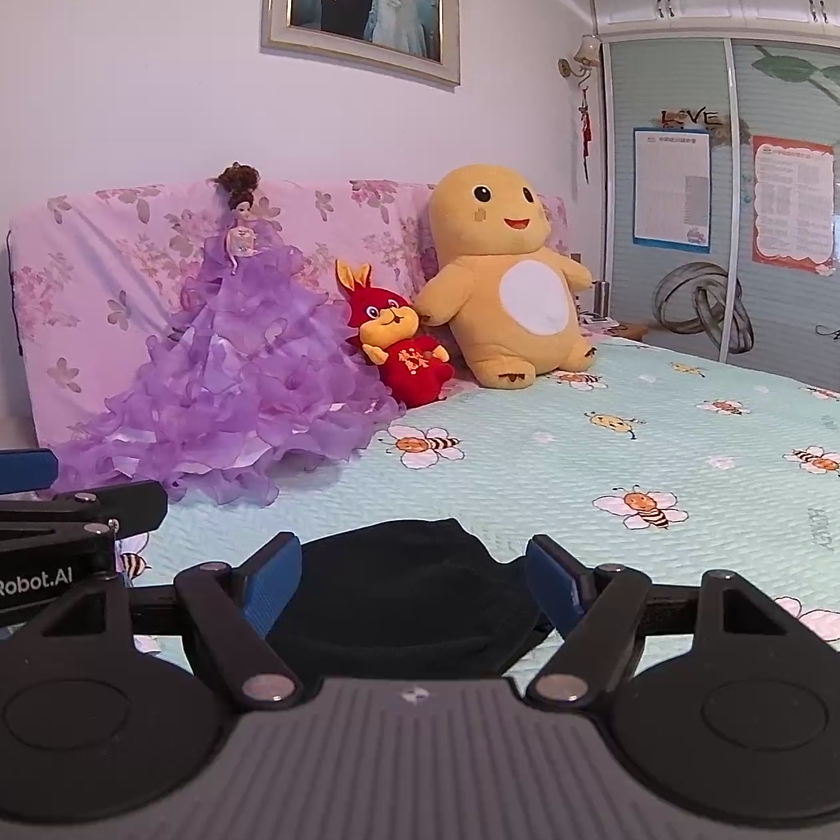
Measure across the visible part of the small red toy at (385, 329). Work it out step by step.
Real size ≈ 38.9 cm
Endpoints: (336, 266), (438, 398)
Size in pixels = √((438 - 336)² + (398 - 266)²) = 167 px
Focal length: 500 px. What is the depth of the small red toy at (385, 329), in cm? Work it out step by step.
Distance from the camera = focal length × real size / size in pixels = 500 × 38.9 / 167 = 116.5 cm
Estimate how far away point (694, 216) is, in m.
1.98
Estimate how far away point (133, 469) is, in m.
0.65
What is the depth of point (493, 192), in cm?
115.4
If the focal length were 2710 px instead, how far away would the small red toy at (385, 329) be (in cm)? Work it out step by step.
Distance from the camera = focal length × real size / size in pixels = 2710 × 38.9 / 167 = 631.3 cm
